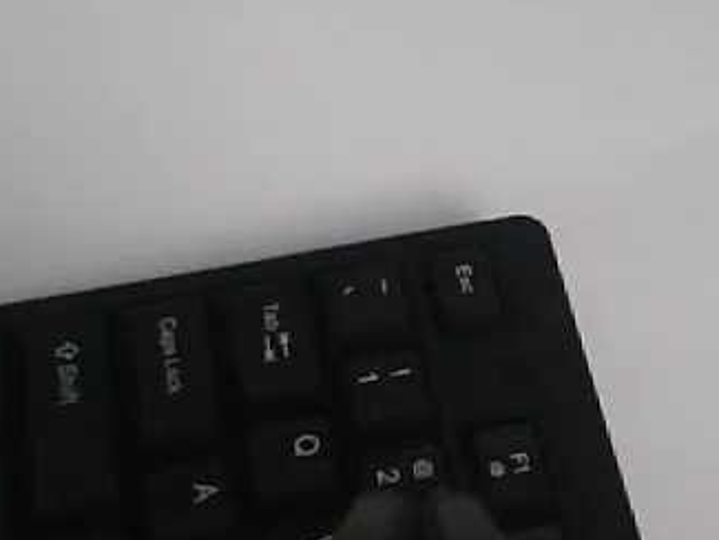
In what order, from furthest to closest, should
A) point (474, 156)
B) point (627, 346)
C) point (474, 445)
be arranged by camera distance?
point (474, 156) > point (627, 346) > point (474, 445)

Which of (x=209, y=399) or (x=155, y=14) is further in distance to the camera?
(x=155, y=14)

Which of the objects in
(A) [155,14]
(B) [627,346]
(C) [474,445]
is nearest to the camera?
(C) [474,445]

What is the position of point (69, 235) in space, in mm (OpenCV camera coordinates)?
(-63, -7, 241)

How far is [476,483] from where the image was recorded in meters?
0.19

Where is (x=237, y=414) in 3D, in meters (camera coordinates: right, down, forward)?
(-0.022, 0.027, 0.201)

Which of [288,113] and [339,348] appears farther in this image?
[288,113]

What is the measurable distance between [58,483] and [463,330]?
79 millimetres

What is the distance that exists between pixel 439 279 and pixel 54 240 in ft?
0.29

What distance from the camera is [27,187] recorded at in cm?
24.8

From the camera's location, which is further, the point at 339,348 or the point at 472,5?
the point at 472,5

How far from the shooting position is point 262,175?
249 millimetres

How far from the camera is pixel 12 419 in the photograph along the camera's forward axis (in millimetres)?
201

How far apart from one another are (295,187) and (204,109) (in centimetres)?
3.0

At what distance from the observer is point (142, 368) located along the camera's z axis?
8.01 inches

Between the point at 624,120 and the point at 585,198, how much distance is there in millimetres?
24

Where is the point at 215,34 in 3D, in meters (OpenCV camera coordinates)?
(-0.034, -0.057, 0.268)

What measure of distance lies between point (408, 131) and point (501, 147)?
0.02m

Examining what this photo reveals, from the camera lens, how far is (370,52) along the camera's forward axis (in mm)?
265

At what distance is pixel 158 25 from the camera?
0.27m

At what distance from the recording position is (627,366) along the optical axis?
22.5cm

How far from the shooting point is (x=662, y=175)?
248mm

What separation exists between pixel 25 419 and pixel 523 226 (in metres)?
0.10
